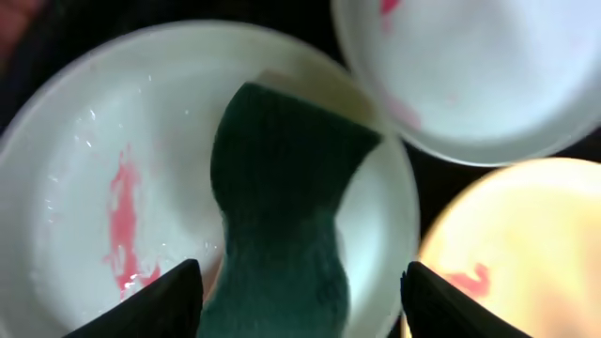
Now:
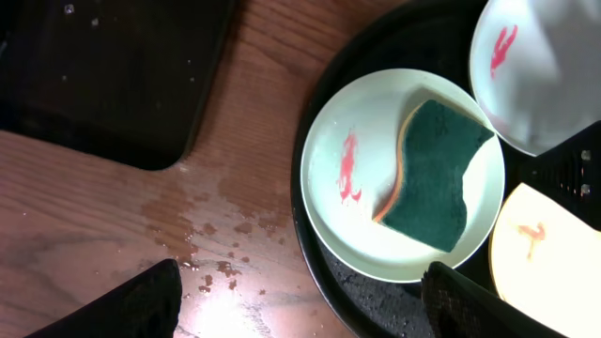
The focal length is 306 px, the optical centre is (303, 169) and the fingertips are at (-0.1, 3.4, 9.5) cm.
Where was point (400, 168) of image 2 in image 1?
[223, 224]
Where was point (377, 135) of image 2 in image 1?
[182, 161]
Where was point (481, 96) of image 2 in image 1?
[360, 67]
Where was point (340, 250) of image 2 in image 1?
out of view
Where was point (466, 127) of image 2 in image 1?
[327, 129]
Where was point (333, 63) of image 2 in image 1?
[45, 13]
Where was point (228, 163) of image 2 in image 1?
out of view
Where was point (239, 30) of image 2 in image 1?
out of view
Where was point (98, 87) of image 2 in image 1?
out of view
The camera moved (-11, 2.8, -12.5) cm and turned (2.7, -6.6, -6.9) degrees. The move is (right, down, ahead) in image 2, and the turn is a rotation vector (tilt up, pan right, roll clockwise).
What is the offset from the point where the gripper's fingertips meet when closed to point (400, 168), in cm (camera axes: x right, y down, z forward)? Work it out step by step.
Match in image 1: (223, 224)
Lens distortion: small
Without the rotation = (223, 224) rotated by (-2.7, 6.6, 6.9) degrees = (252, 230)
Shift in x = 252 - 400 = -148 px
Pixels from centre = 252 - 303 = -51 px
Depth = (focal length * move right - pixels from centre * move ahead) / shift = (306 * (-11) - (-51) * (-12.5)) / (-148) = (-3366 - 637.5) / (-148) = -4003.5 / (-148) = 27.1 cm
Right of the camera = (x - centre x) * depth / focal length = (400 - 303) * 27.1 / 306 = 8.6 cm
Down from the camera = (y - centre y) * depth / focal length = (168 - 169) * 27.1 / 306 = -0.1 cm
Offset = (right, down, depth) - fingertips = (8.6, -0.1, 27.1) - (-0.1, 3.4, 9.5) = (8.7, -3.5, 17.6) cm
Between the fingers? no
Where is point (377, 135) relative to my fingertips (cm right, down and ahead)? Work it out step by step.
Match in image 1: (182, 161)
Lens distortion: small
Without the rotation = (182, 161) rotated by (-2.7, 6.6, 6.9) degrees = (222, 164)
Shift in x = 222 - 377 = -155 px
Pixels from centre = 222 - 303 = -81 px
Depth = (focal length * move right - pixels from centre * move ahead) / shift = (306 * (-11) - (-81) * (-12.5)) / (-155) = (-3366 - 1012.5) / (-155) = -4378.5 / (-155) = 28.2 cm
Right of the camera = (x - centre x) * depth / focal length = (377 - 303) * 28.2 / 306 = 6.8 cm
Down from the camera = (y - centre y) * depth / focal length = (135 - 169) * 28.2 / 306 = -3.1 cm
Offset = (right, down, depth) - fingertips = (6.8, -3.1, 28.2) - (-0.1, 3.4, 9.5) = (6.9, -6.5, 18.7) cm
Between the fingers? no
